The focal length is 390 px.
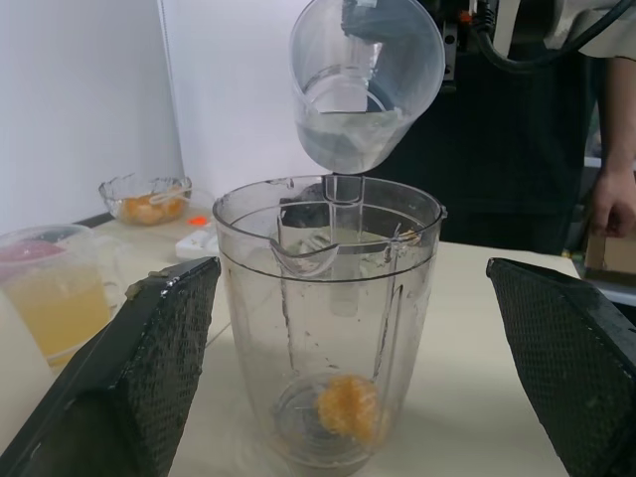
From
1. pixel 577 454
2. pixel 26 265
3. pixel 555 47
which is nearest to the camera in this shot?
pixel 577 454

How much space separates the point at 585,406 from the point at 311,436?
18.9 cm

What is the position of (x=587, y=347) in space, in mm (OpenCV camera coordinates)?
(44, 18, 64)

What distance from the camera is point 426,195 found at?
0.236 m

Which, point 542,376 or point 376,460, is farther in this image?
point 376,460

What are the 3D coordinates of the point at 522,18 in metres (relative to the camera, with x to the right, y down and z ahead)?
(0.119, -0.131, 0.231)

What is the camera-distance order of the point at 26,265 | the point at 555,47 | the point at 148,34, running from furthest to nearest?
the point at 148,34 → the point at 26,265 → the point at 555,47

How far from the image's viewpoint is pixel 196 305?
0.083m

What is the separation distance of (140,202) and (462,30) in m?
0.587

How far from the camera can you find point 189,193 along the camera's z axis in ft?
2.490

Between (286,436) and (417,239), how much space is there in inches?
5.48

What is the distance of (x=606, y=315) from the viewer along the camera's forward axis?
0.066 meters

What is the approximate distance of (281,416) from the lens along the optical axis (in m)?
0.222

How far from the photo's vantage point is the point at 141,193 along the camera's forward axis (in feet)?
2.418

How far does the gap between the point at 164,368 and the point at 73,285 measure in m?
0.362

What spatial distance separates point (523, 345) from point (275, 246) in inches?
4.37

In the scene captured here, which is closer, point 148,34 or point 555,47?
point 555,47

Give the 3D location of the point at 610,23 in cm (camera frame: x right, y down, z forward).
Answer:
(16.2, -12.0, 21.8)

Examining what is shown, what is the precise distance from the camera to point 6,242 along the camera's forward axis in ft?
1.207

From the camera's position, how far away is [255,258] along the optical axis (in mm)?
181

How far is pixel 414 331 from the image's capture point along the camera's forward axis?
0.232 meters

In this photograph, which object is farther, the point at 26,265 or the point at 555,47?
the point at 26,265

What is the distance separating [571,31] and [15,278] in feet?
1.477
